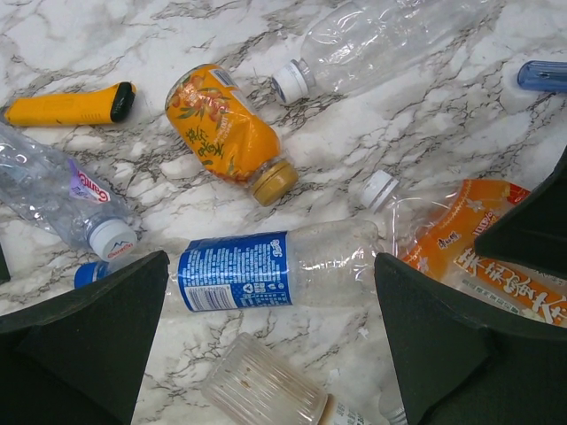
Input: Tell me the along-axis distance from the gripper's tips to the bottle at (x=44, y=185). Measure in cm. Return JSON.
Output: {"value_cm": 12.6}
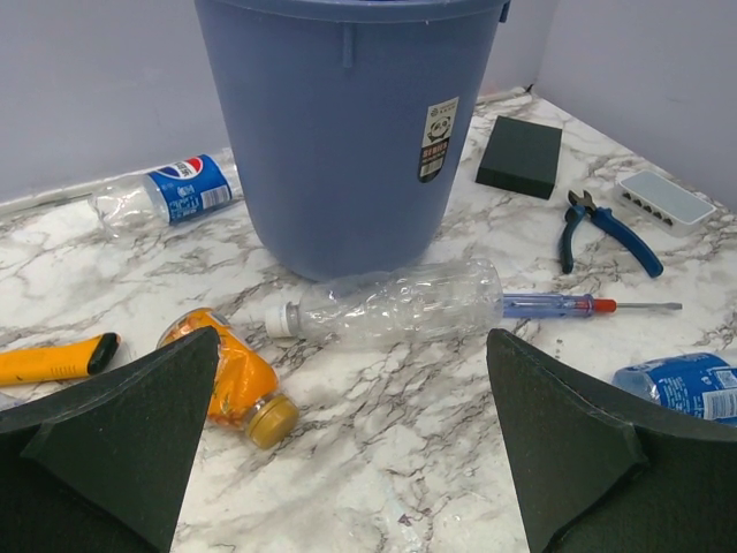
Input: Tell me the along-axis distance from the gripper's tips to the screwdriver at (x=521, y=305). Measure in cm. Return JSON.
Output: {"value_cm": 18.7}
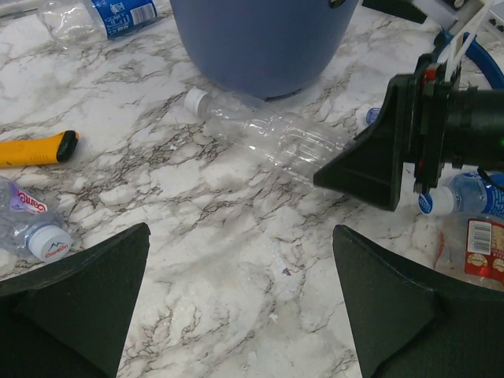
Input: Tell me the along-axis distance from the gripper's tips to the yellow tool handle at (x=53, y=150). Measure in cm. Return JSON.
Output: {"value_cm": 17.3}
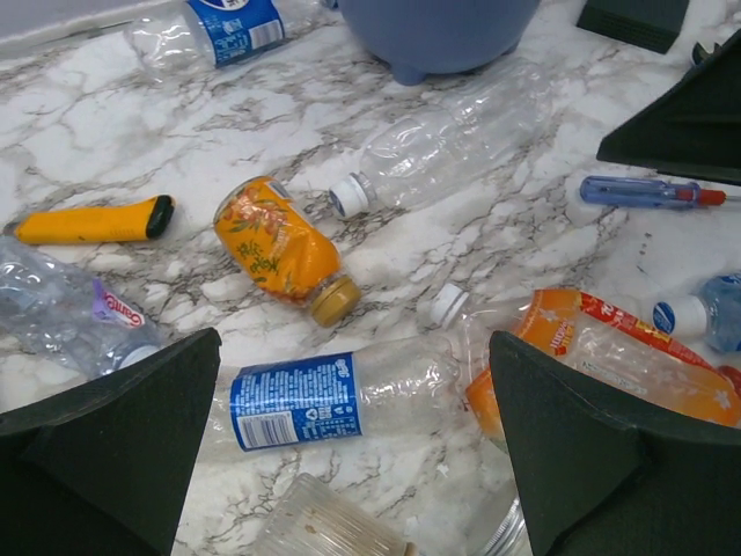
Input: Tell me the along-axis distance from the gripper's tips to the round blue plastic bin at (x=423, y=37). Measure in cm. Return JSON.
Output: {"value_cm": 34.1}
